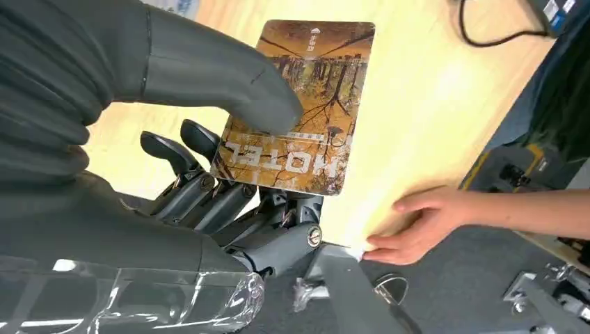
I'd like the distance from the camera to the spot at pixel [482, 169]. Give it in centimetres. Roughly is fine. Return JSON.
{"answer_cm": 173}
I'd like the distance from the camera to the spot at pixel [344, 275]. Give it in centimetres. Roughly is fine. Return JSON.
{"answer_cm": 138}
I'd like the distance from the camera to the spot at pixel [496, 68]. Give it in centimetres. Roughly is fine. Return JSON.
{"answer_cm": 37}
